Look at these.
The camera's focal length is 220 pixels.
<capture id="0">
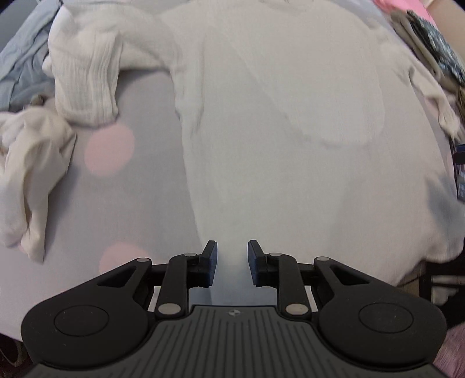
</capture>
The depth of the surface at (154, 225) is 21.7 cm.
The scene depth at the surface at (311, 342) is 4.6 cm.
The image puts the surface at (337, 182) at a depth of 24.3 cm.
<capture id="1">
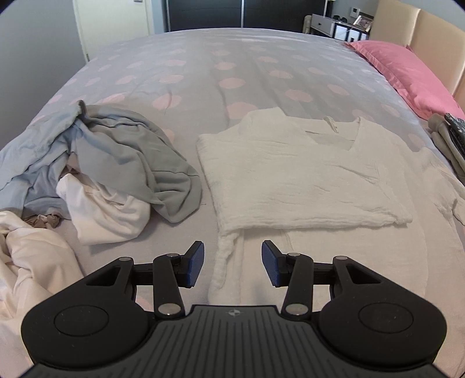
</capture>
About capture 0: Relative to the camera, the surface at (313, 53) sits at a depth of 29.2 cm.
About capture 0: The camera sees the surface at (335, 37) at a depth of 31.8 cm.
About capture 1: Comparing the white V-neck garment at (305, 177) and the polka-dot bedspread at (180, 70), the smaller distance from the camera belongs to the white V-neck garment.
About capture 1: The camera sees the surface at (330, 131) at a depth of 40.3 cm.
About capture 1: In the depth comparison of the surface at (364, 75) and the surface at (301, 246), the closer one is the surface at (301, 246).
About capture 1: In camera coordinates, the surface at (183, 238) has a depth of 25.3 cm.
